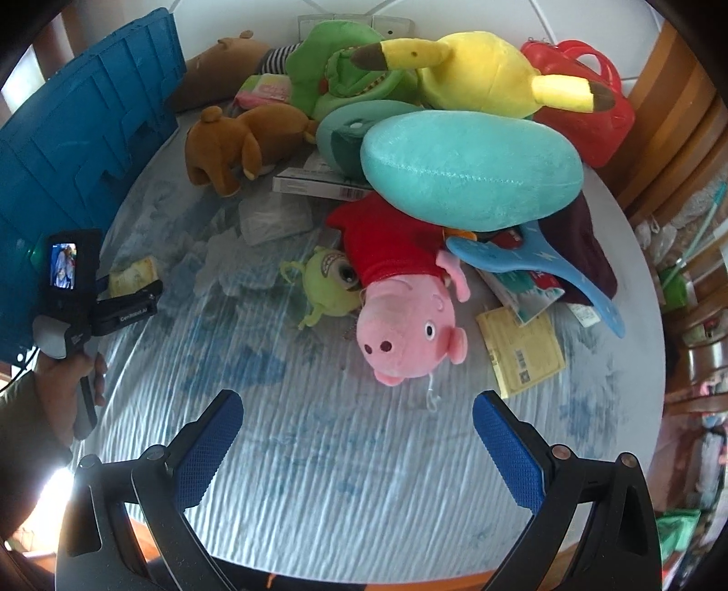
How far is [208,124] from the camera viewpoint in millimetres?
247

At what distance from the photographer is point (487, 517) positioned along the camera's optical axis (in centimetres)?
22.3

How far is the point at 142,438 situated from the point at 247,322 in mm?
204

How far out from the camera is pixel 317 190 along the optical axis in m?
0.29

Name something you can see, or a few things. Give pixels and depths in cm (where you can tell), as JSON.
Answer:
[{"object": "teal cushion", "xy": [468, 168], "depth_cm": 14.6}, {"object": "yellow toy", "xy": [477, 72]}, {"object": "small green monster toy", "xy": [327, 286], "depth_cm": 25.7}, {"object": "yellow packet", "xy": [523, 359], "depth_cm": 28.2}, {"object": "red bag", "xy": [595, 138]}, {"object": "pink pig toy", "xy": [409, 336], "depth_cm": 20.1}]

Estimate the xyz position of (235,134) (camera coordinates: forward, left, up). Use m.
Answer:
(0.269, 0.151, 0.215)

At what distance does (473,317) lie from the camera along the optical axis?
0.30m

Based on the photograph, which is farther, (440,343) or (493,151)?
(440,343)

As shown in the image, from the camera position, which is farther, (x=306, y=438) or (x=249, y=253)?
(x=249, y=253)

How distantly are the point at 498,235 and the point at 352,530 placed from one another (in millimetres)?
370

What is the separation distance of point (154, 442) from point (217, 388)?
0.12m

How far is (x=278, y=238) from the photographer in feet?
1.07

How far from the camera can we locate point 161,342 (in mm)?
276

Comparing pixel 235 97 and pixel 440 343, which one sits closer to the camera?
pixel 440 343

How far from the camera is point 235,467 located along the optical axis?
0.776 feet

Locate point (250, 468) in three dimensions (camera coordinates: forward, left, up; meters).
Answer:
(0.238, 0.111, -0.162)

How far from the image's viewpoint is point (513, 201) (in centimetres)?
15.4

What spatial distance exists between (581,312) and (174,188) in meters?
0.65
